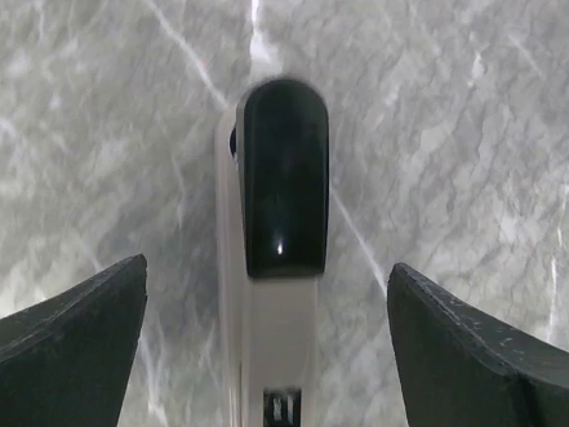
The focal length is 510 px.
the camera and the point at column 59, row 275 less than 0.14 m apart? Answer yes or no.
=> no
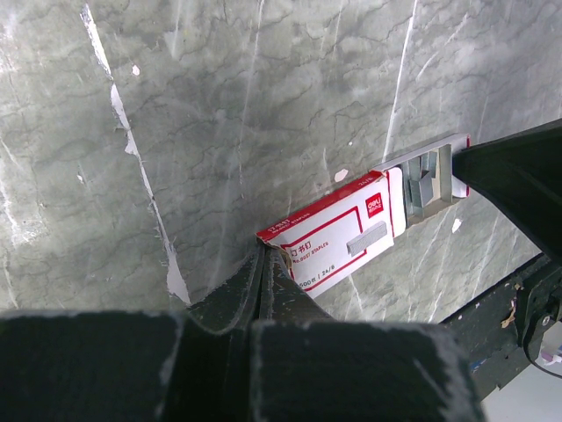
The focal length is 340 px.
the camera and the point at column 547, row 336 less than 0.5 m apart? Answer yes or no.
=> yes
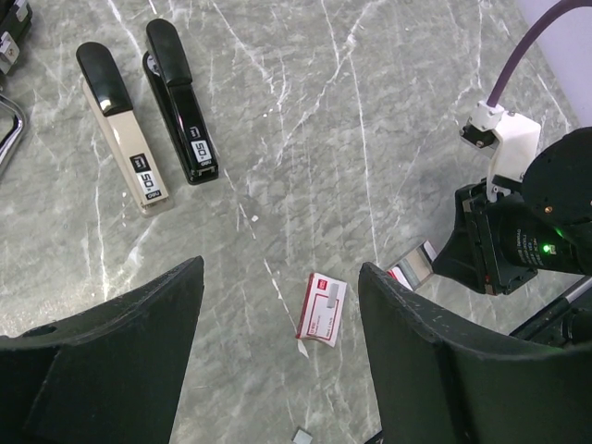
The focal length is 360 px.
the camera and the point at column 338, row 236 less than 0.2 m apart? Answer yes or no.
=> no
